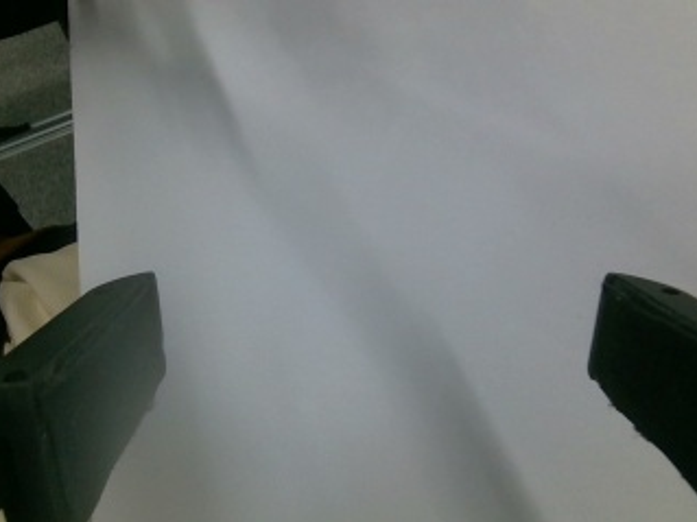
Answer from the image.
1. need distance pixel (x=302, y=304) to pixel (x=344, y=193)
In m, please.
0.054 m
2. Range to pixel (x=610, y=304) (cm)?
8.8 cm
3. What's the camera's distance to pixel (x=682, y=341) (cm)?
7.2 cm
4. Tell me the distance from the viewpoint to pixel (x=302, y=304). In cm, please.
18.4 cm
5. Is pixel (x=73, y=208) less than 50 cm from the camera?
no
